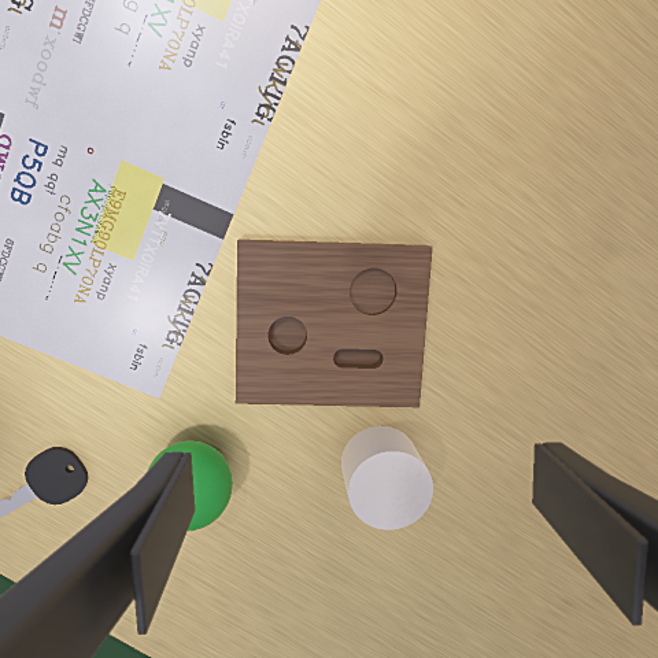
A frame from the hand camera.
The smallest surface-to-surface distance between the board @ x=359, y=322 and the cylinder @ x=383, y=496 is 13 millimetres.
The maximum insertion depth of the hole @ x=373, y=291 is 4 millimetres.
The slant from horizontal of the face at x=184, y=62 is 0°.
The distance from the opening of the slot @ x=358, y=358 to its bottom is 8 millimetres.
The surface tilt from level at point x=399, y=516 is 0°.
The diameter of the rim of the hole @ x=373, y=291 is 21 millimetres.
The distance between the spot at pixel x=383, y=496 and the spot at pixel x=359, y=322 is 78 millimetres.
